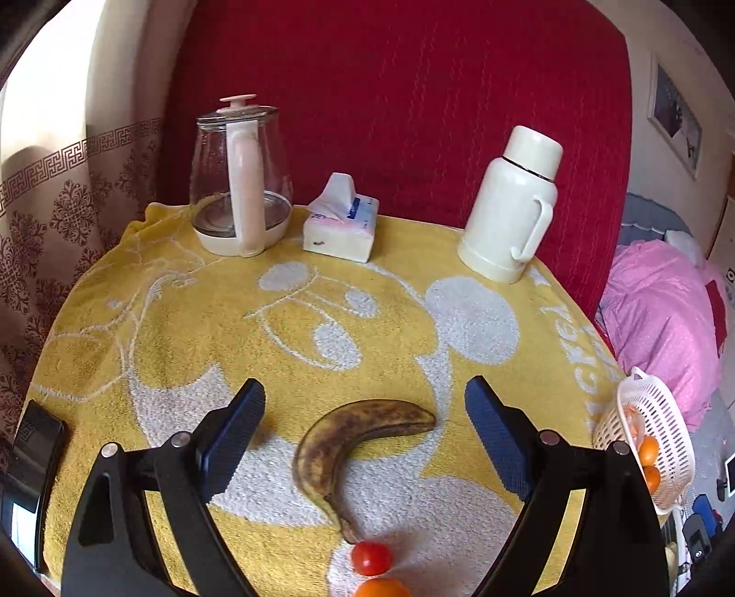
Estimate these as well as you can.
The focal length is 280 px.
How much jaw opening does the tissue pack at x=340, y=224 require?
9.2 cm.
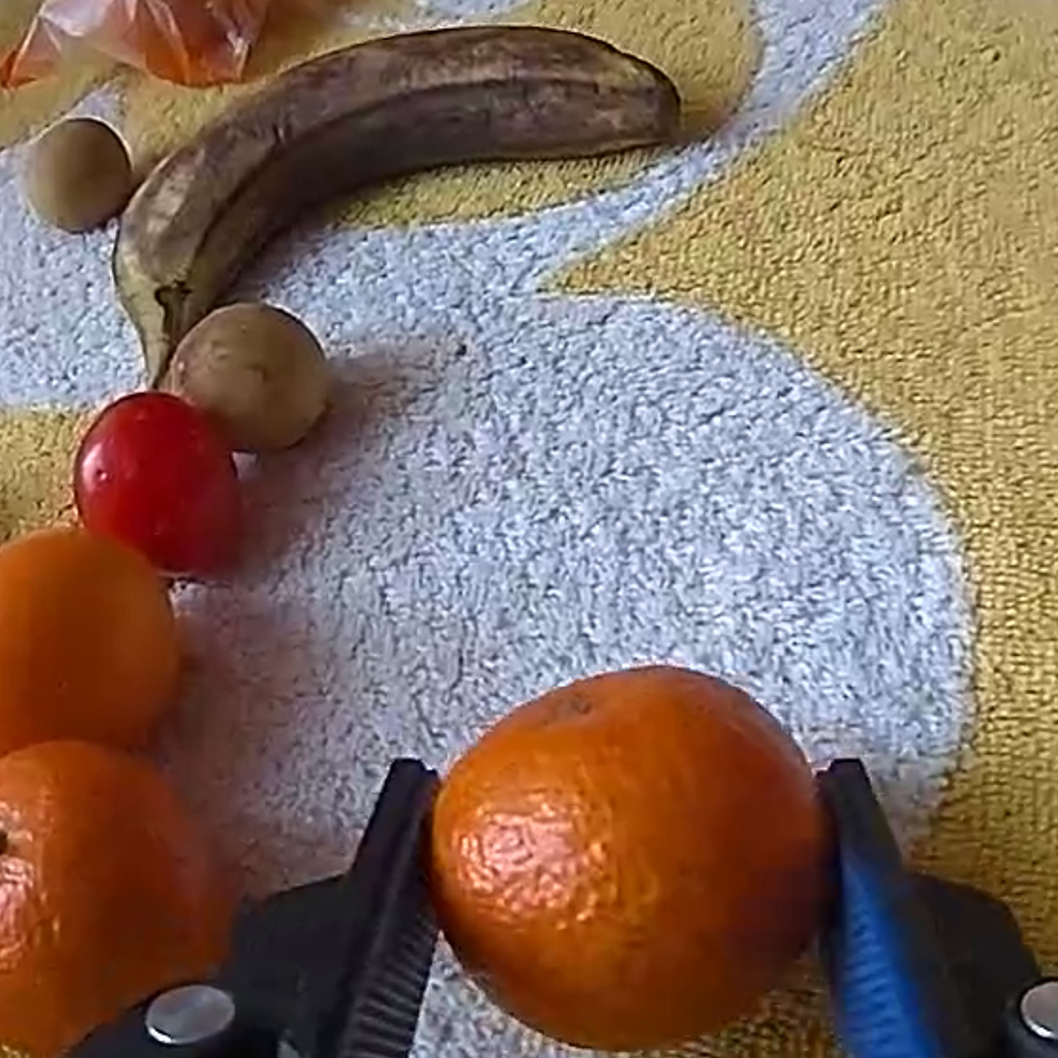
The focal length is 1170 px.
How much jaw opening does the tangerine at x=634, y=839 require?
3.7 cm.
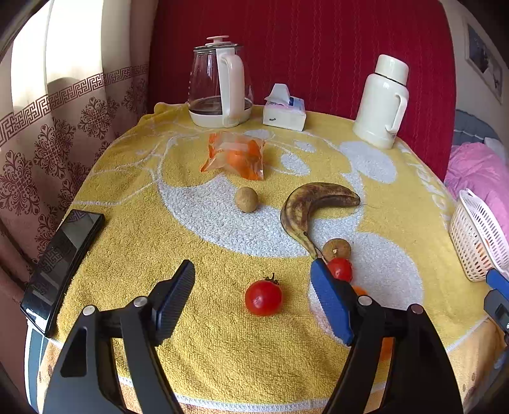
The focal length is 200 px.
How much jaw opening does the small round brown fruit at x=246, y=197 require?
2.6 cm.
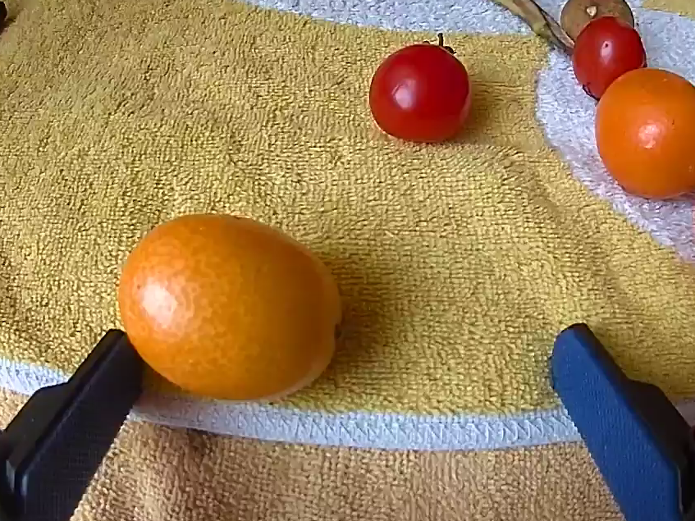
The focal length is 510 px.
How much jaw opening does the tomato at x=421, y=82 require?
2.8 cm.
